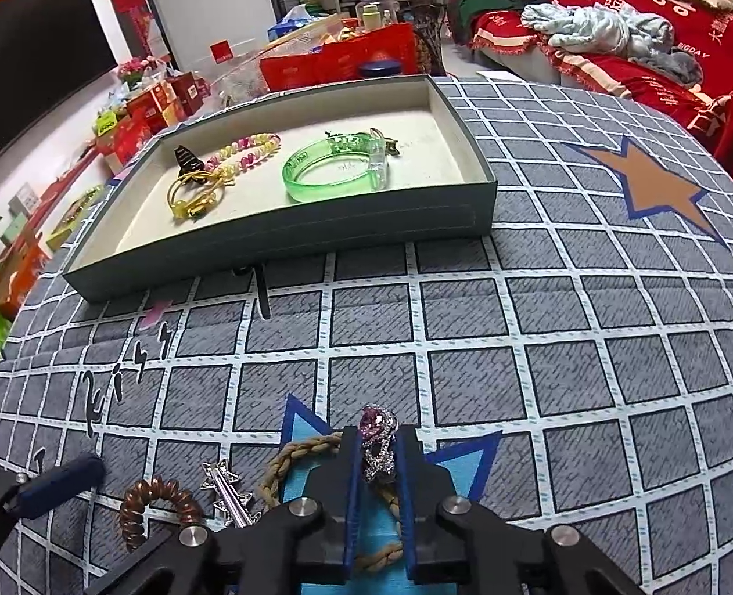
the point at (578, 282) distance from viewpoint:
16.4 centimeters
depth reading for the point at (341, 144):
25.8 centimeters
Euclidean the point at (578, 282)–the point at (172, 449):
21.8 centimeters
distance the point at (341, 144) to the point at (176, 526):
26.6 centimeters
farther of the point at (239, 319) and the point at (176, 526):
The point at (239, 319)
